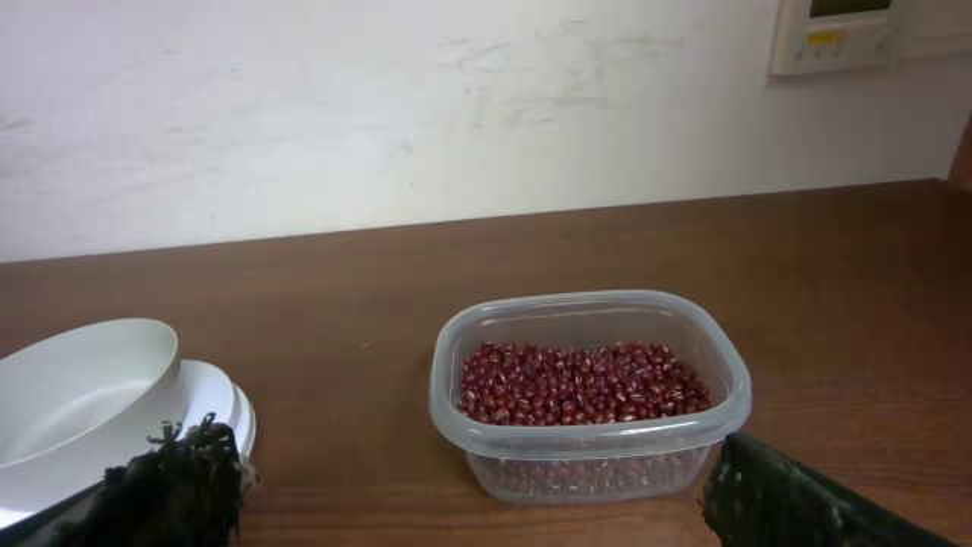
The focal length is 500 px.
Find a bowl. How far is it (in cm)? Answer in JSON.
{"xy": [605, 462], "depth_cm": 23.6}
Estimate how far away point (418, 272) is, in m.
0.52
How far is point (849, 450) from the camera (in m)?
0.28
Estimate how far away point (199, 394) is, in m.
0.32
